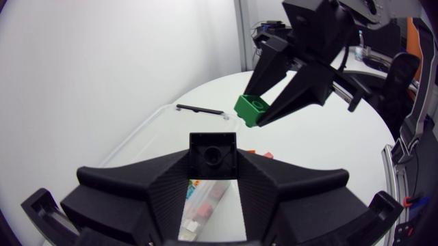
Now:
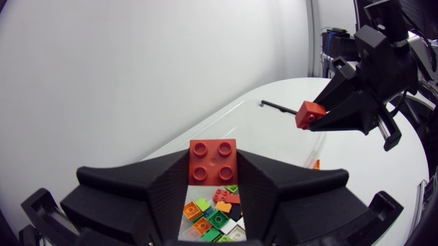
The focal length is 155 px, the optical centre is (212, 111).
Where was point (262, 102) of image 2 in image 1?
[177, 106]
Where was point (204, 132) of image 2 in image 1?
[126, 144]
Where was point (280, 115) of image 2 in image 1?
[194, 117]
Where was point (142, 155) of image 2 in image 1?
hidden
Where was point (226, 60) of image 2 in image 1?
[153, 70]
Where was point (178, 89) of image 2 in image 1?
[110, 106]
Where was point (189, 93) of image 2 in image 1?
[120, 108]
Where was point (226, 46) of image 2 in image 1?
[152, 56]
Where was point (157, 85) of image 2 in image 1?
[90, 104]
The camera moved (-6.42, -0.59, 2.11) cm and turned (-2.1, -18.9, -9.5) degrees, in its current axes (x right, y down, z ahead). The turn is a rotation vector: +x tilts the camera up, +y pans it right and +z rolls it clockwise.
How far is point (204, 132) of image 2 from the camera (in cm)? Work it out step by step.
Same point in image 1: (126, 144)
Lens distortion: too large to triangulate
Depth ≈ 27.8 cm
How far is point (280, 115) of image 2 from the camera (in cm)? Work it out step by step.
Same point in image 1: (194, 117)
Lens distortion: too large to triangulate
Depth ≈ 27.7 cm
